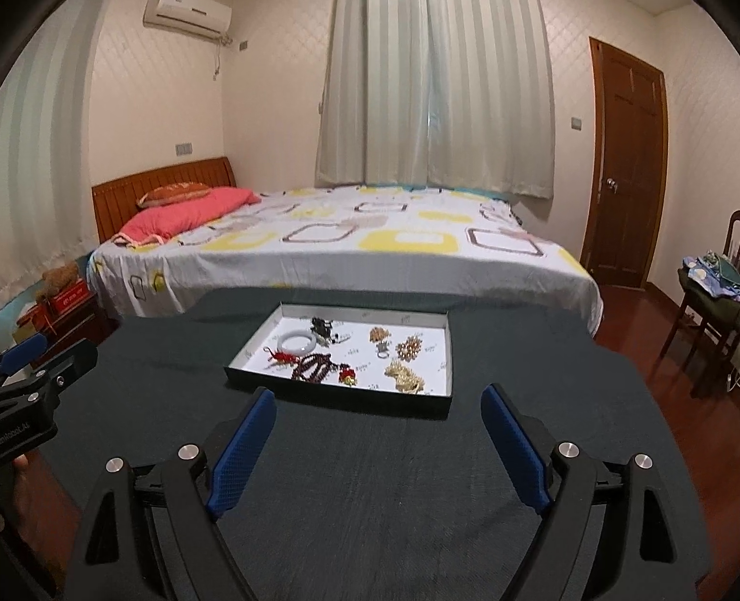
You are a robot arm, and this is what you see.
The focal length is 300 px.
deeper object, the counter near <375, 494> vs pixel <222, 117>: Pixel <222, 117>.
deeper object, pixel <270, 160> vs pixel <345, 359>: Pixel <270, 160>.
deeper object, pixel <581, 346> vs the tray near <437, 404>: Pixel <581, 346>.
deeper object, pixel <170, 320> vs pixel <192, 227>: Pixel <192, 227>.
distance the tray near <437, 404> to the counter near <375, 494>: 136 millimeters.
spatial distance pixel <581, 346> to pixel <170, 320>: 900 millimeters.
